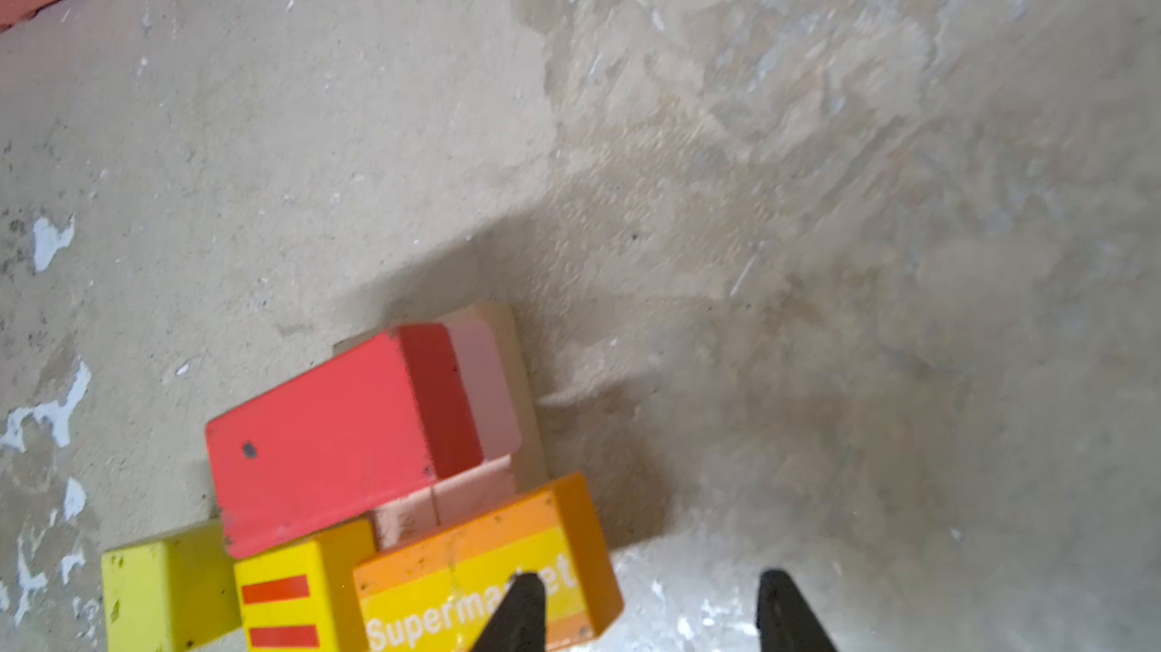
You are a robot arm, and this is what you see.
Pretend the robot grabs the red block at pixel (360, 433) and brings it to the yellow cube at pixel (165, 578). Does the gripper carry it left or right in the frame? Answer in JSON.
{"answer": "left"}

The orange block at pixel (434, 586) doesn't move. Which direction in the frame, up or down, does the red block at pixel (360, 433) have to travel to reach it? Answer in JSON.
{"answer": "down"}

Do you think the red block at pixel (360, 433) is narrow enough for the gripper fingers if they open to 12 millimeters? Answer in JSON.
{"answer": false}

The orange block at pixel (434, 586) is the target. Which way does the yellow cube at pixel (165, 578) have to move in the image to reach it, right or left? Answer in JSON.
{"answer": "right"}

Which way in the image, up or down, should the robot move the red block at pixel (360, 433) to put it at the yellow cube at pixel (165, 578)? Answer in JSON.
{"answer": "down"}

